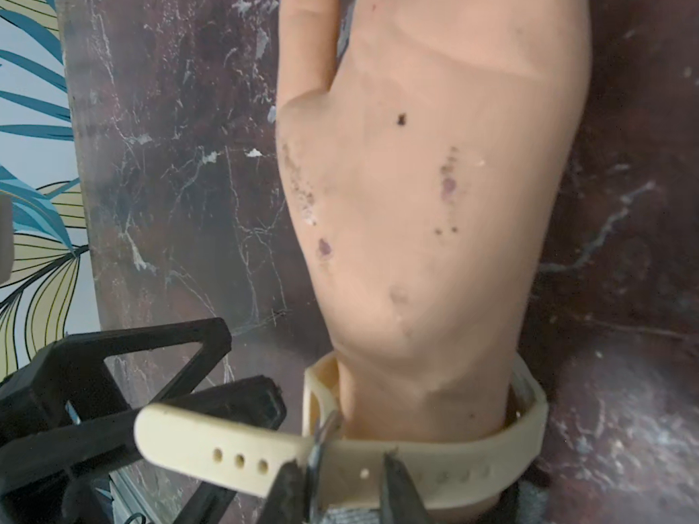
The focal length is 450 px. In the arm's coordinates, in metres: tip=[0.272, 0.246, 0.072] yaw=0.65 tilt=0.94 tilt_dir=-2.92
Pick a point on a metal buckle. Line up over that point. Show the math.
Metal buckle: pixel (318, 443)
Going straight down, the gripper lands at: (341, 484)
Error right in the picture ≈ -0.005 m
Error up in the picture ≈ 0.007 m
Picture right, in the arm's axes = (cos(yaw), sin(yaw)) = (cos(0.65), sin(0.65)) = (0.796, 0.605)
Picture up, in the arm's axes = (-sin(yaw), cos(yaw)) = (-0.605, 0.796)
Move = error right × picture right + error up × picture up = -0.005 × (0.796, 0.605) + 0.007 × (-0.605, 0.796) = (-0.008, 0.003) m
New position = tip + move = (0.272, 0.246) + (-0.008, 0.003) = (0.264, 0.249) m
Length of the move = √((-0.008)² + 0.003²) = 0.009 m
Already lined up (within 0.02 m)? 0.009 < 0.02, so yes
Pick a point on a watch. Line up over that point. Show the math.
Watch: pixel (470, 471)
Going straight down, the gripper lands at: (341, 484)
Error right in the picture ≈ 0.015 m
Error up in the picture ≈ 0.000 m
Picture right, in the arm's axes = (cos(yaw), sin(yaw)) = (cos(0.65), sin(0.65)) = (0.796, 0.605)
Picture up, in the arm's axes = (-sin(yaw), cos(yaw)) = (-0.605, 0.796)
Move = error right × picture right + error up × picture up = 0.015 × (0.796, 0.605) + 0.000 × (-0.605, 0.796) = (0.012, 0.009) m
New position = tip + move = (0.272, 0.246) + (0.012, 0.009) = (0.284, 0.255) m
Length of the move = √(0.012² + 0.009²) = 0.015 m
Already lined up (within 0.02 m)? 0.015 < 0.02, so yes
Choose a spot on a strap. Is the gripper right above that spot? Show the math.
Strap: pixel (208, 446)
Going straight down, the gripper lands at: (341, 484)
Error right in the picture ≈ -0.022 m
Error up in the picture ≈ 0.004 m
Picture right, in the arm's axes = (cos(yaw), sin(yaw)) = (cos(0.65), sin(0.65)) = (0.796, 0.605)
Picture up, in the arm's axes = (-sin(yaw), cos(yaw)) = (-0.605, 0.796)
Move = error right × picture right + error up × picture up = -0.022 × (0.796, 0.605) + 0.004 × (-0.605, 0.796) = (-0.020, -0.010) m
New position = tip + move = (0.272, 0.246) + (-0.020, -0.010) = (0.252, 0.236) m
Length of the move = √((-0.020)² + (-0.010)²) = 0.022 m
Lined up (within 0.02 m)? 0.022 ≥ 0.02, so no
